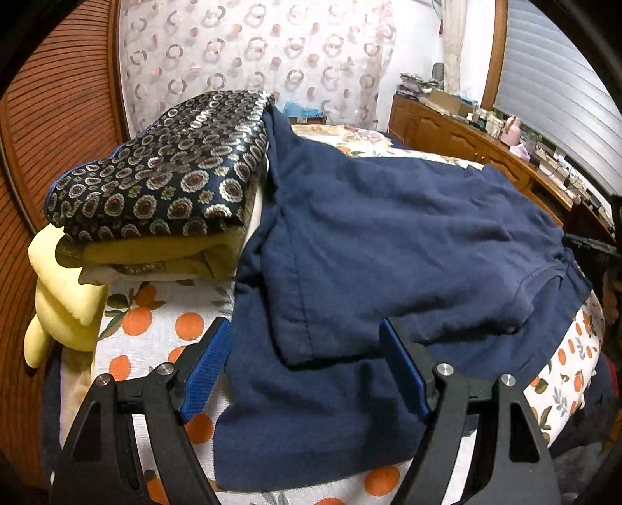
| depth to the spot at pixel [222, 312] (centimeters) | 14.7 |
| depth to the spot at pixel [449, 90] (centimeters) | 139.5 |
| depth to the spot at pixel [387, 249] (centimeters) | 18.2 |
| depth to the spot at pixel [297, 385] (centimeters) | 11.5 |
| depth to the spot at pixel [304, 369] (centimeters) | 12.2 |
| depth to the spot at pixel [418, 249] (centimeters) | 18.9 |
